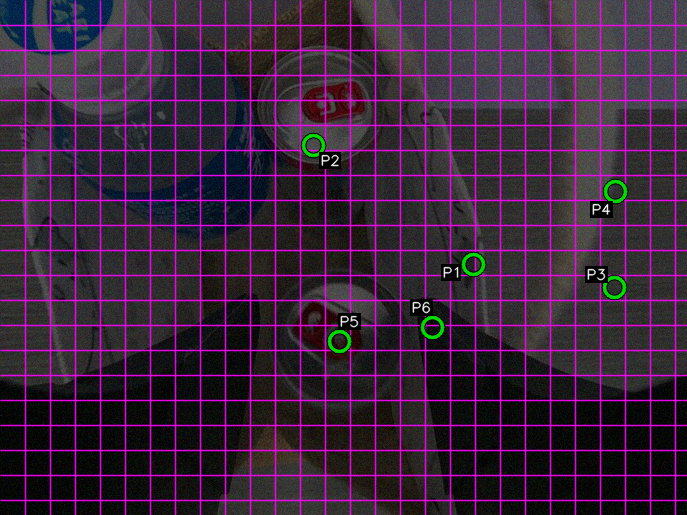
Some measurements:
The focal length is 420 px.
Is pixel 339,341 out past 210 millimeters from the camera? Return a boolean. false
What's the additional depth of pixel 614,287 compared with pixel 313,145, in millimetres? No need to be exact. 131
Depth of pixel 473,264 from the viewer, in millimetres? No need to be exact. 137
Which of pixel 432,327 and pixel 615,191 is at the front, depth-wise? pixel 432,327
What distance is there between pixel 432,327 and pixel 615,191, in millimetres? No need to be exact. 263
